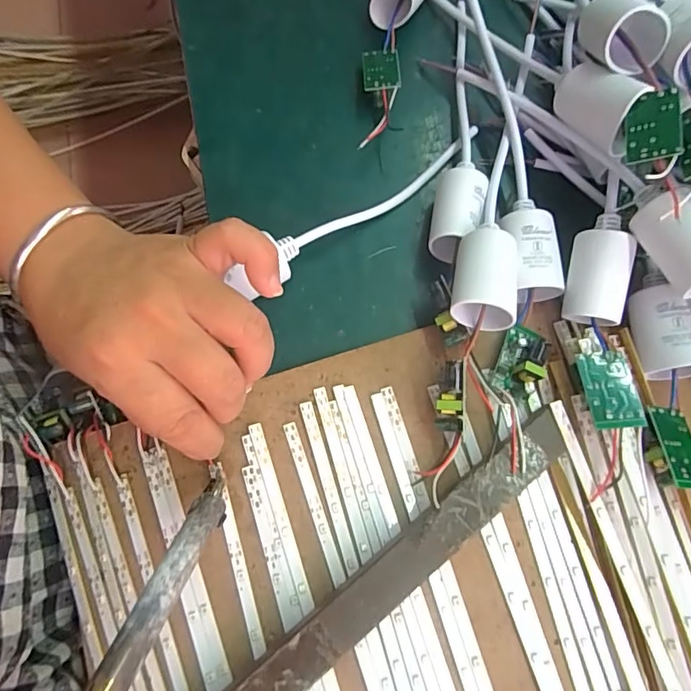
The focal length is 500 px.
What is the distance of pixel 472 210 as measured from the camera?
253mm

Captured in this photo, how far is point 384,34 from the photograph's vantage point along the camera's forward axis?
305 mm

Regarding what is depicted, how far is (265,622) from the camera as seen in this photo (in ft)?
0.738

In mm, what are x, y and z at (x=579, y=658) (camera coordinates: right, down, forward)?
(104, 138, 222)

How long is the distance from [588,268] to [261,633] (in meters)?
0.225

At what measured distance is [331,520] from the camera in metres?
0.235

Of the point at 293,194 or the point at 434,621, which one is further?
the point at 293,194

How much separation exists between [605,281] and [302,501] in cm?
17.5

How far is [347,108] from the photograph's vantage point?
0.302 meters

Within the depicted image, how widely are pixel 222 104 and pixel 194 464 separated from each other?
21.1cm

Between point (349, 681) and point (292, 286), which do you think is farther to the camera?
point (292, 286)

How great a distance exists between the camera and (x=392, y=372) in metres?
0.255

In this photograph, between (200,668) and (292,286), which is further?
(292,286)

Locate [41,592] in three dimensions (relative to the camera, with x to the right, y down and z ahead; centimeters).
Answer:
(-14.7, 11.9, 24.1)

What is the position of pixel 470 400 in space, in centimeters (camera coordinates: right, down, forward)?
(6.3, 2.7, 25.1)

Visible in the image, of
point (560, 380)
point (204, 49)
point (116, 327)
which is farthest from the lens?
point (204, 49)

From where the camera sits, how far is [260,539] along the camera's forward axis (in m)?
0.232

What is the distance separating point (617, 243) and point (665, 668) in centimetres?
18.4

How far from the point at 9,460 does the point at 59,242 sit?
94 mm

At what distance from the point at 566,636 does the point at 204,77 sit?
0.358 meters

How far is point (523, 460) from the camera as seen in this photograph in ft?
0.745

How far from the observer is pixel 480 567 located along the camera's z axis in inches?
9.16

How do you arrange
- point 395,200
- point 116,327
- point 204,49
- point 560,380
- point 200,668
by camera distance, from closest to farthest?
point 116,327, point 200,668, point 560,380, point 395,200, point 204,49
